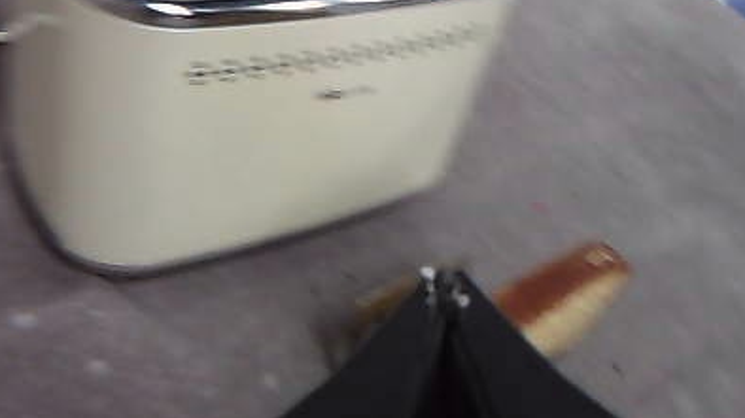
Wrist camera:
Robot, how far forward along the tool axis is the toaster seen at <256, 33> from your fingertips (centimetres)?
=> 24.4cm.
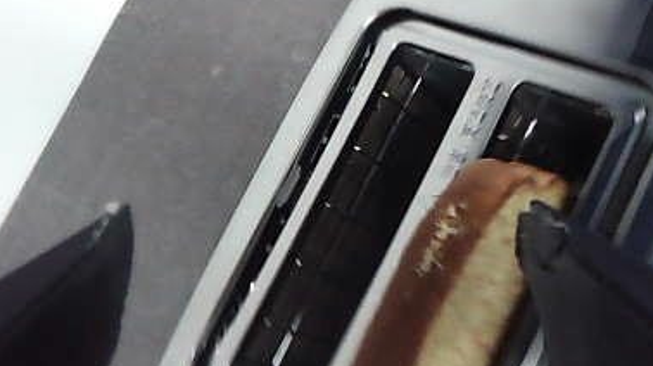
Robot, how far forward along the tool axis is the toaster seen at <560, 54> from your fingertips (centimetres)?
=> 14.8cm.
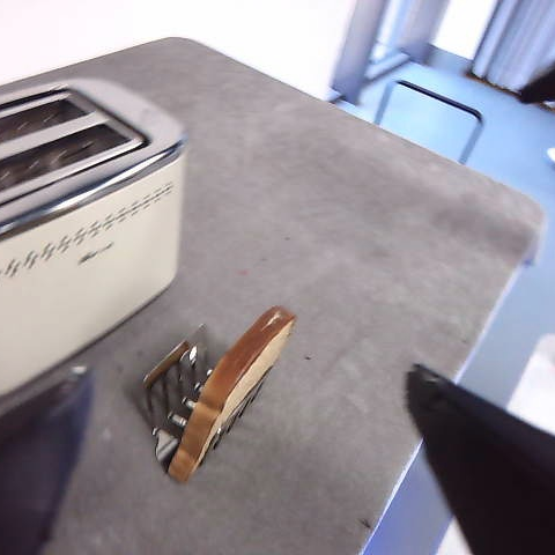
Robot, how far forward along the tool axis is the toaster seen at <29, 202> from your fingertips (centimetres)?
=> 23.3cm.
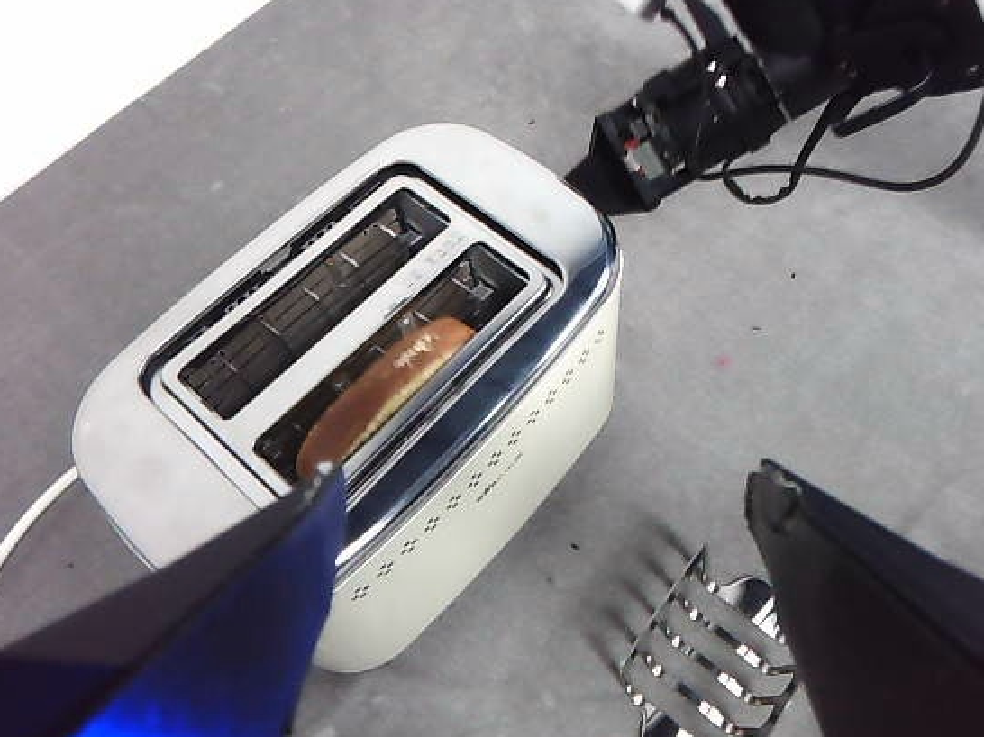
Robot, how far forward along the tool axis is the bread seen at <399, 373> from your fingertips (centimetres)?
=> 21.9cm.
